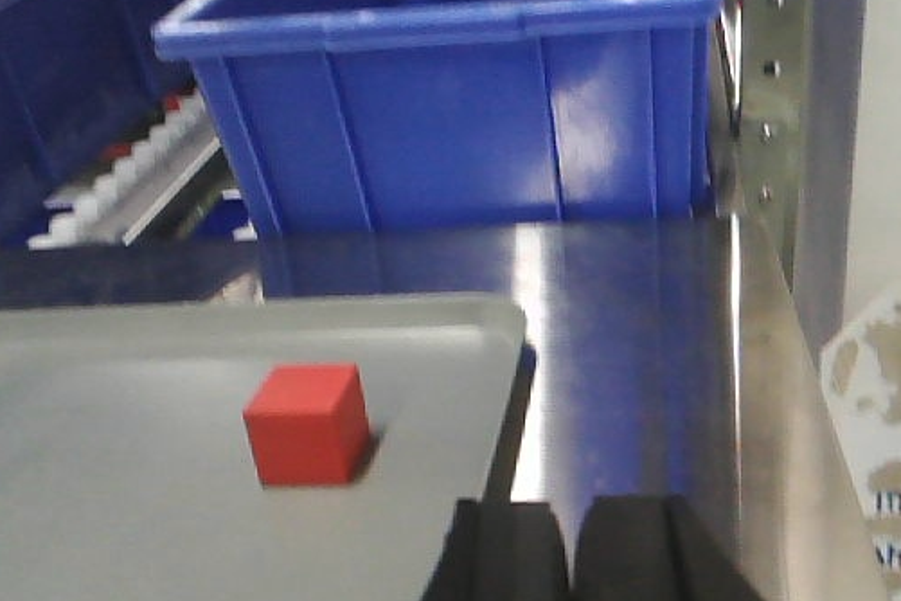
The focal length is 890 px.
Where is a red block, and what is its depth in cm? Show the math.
Pixel: (310, 425)
Endpoints: (304, 363), (310, 485)
Apparent span = √((310 − 304)² + (485 − 363)²) = 122 px
Physical span ≈ 4.9 cm
Distance from the camera = focal length × physical span ÷ apparent span = 890 × 4.9 ÷ 122 = 35.7 cm
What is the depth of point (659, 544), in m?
0.10
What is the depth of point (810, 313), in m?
0.91
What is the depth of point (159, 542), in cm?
34.0
